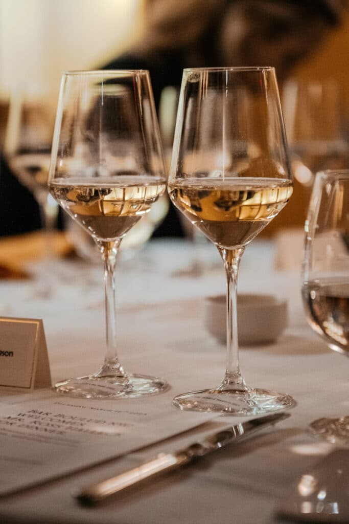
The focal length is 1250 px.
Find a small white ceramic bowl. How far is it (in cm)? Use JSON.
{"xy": [250, 319], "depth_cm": 107.3}
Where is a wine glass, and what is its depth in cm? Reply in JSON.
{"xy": [231, 195], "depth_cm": 88.1}
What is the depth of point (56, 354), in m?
1.062
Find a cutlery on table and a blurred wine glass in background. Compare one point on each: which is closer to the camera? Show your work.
Cutlery on table: pixel (173, 459), depth ≈ 74.1 cm
Blurred wine glass in background: pixel (33, 164), depth ≈ 146.2 cm
Compare the depths: 74.1 < 146.2
Closer to the camera: cutlery on table
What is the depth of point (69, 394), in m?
0.910
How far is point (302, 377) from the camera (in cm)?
95.6
